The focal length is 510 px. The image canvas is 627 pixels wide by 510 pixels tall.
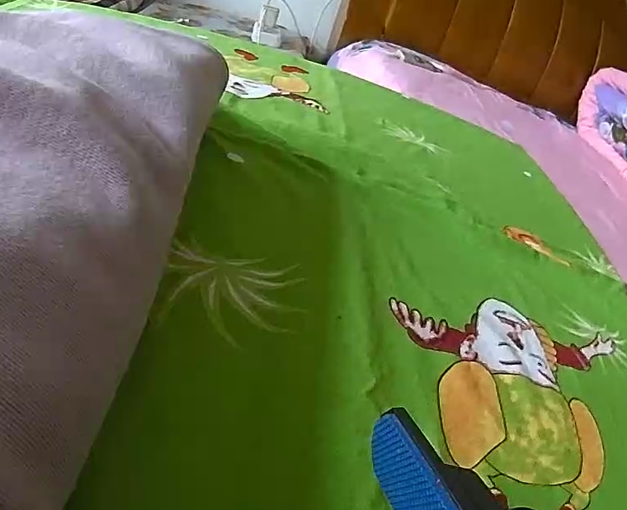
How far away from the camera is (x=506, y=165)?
477 mm

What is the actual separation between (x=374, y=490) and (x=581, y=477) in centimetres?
11.8

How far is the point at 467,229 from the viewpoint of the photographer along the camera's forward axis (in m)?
0.320

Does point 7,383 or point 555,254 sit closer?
point 7,383

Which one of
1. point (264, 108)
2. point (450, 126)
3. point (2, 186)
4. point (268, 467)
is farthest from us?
point (450, 126)

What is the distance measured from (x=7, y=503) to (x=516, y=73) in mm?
1664

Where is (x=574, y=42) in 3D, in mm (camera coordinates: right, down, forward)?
(892, -676, 1404)

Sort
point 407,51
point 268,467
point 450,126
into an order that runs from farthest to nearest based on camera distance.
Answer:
point 407,51, point 450,126, point 268,467

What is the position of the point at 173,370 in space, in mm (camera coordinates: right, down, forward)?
(-43, 36, 151)

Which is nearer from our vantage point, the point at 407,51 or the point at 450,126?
the point at 450,126

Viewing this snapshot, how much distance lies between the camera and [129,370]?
144 mm

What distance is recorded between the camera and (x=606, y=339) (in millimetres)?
300

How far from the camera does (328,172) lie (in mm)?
306

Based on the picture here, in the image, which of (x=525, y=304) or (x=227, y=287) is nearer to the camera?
(x=227, y=287)

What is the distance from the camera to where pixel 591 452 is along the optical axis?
20.7 cm

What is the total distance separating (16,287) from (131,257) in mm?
41

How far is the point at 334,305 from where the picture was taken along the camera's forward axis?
206 millimetres

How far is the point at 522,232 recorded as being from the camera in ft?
1.186

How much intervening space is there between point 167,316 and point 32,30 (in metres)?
0.157

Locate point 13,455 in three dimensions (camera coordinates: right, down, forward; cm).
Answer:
(-5.2, 3.7, 7.5)

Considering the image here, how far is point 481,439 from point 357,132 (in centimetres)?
25.9

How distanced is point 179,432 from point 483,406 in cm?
12.8

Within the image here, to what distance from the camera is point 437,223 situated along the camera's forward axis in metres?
0.309
